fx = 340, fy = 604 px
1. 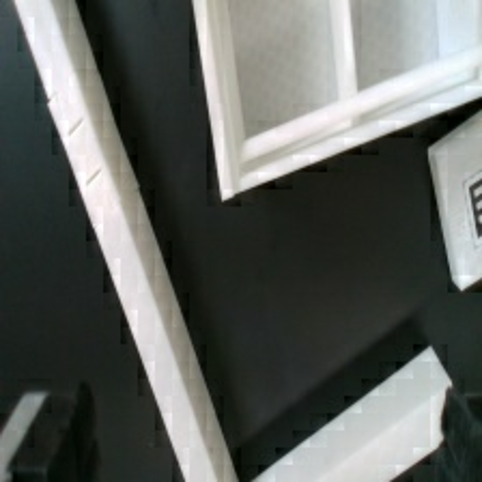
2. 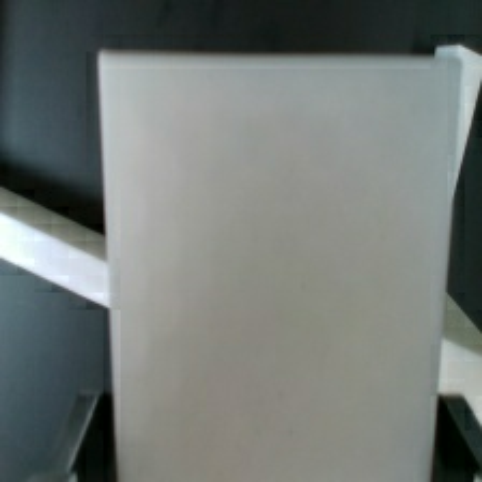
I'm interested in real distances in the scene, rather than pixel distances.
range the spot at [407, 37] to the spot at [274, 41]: 10.1 centimetres
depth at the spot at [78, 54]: 26.2 centimetres
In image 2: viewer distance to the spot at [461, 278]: 28.7 centimetres
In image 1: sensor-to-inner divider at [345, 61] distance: 17.9 centimetres
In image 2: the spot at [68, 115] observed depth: 26.9 centimetres
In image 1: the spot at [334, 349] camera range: 24.2 centimetres
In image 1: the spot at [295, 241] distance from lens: 23.4 centimetres
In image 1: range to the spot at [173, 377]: 22.5 centimetres
